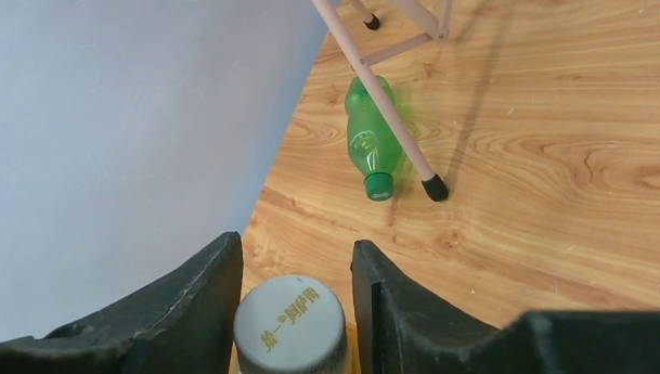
Input: Point (x=102, y=210) is how far from the camera (mm)?
Output: 678 millimeters.
Input: depth of point (x=375, y=331)
I need it in mm.
Output: 77 millimeters.
Input: I'd like the distance from the camera to point (x=91, y=266). I need it in mm.
Output: 678 millimeters.
Input: Which is further into the scene, point (x=454, y=38) or point (x=224, y=286)?
Output: Point (x=454, y=38).
Input: Let me know the depth of point (x=183, y=219). I need it in mm.
Output: 743 millimeters.
Input: What distance is there between point (x=375, y=331) and point (x=91, y=266) (mm)?
Output: 708 millimeters.
Input: What is the distance between the camera and point (x=581, y=51) (mm)?
Output: 414 millimeters.
